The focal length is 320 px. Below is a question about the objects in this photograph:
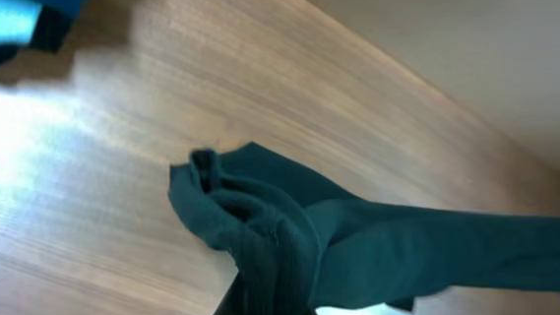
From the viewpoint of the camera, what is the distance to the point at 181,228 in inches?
15.54

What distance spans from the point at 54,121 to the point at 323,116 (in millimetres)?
376

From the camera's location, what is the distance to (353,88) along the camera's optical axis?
1.890 ft

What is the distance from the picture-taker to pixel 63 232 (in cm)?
33.9

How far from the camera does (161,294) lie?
1.212 feet

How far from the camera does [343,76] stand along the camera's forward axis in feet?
1.874

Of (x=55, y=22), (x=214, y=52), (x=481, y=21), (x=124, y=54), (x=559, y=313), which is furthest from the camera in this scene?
(x=559, y=313)

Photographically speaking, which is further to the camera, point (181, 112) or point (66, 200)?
point (181, 112)

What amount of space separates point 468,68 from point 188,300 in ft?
2.019

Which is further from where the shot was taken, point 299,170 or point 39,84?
point 299,170

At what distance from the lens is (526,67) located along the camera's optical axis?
56.2cm

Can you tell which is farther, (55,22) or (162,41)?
(162,41)

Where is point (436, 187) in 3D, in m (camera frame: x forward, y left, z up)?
(0.616, -0.297, -0.057)

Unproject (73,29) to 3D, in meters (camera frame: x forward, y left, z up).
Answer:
(0.389, 0.260, 0.161)

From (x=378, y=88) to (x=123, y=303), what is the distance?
1.733 feet

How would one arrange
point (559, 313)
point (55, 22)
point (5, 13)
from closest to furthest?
point (5, 13) → point (55, 22) → point (559, 313)

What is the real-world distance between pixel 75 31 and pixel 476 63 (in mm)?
646

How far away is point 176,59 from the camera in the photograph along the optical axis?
0.440 m

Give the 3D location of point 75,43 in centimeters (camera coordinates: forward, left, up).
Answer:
(38.6, 25.5, 14.2)

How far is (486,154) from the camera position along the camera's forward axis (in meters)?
0.709

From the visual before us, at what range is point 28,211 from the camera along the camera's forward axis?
0.329m

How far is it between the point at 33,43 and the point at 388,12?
0.510 metres

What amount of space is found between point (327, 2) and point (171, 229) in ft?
1.497
